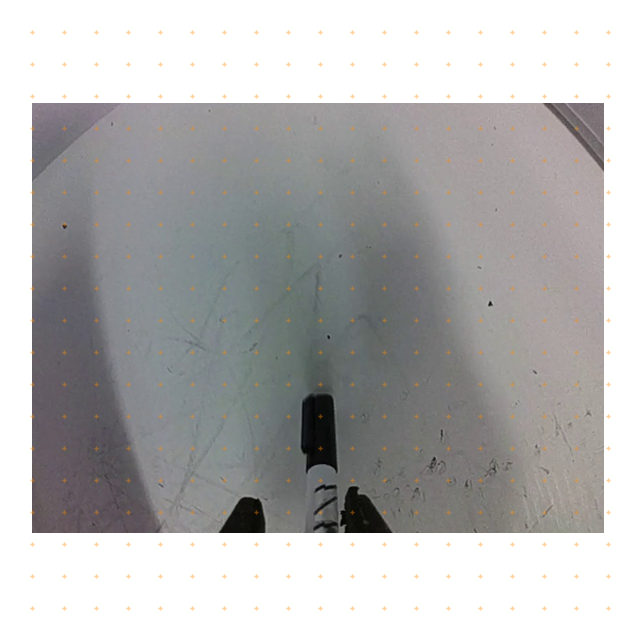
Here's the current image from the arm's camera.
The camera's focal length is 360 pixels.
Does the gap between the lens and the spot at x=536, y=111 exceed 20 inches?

No

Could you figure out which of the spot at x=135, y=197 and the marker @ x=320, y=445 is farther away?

The spot at x=135, y=197

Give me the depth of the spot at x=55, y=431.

Roughly 8.1 inches

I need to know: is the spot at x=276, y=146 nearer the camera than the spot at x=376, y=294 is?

No

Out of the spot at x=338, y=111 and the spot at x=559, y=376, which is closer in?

The spot at x=559, y=376

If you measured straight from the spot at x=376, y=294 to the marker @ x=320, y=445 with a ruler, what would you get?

Roughly 2.9 inches

